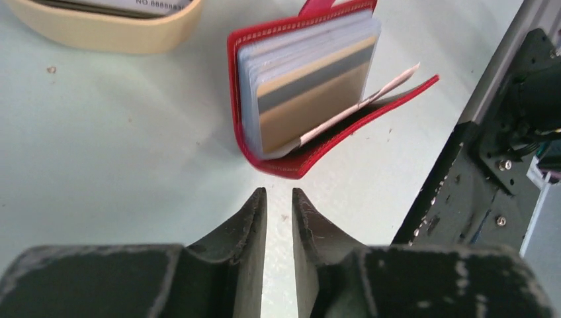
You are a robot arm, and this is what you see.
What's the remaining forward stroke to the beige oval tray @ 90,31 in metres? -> 0.053 m
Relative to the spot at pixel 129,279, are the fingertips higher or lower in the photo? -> higher
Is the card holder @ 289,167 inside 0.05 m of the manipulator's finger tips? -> yes
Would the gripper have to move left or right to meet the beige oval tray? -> left
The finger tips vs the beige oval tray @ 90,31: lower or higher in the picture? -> lower
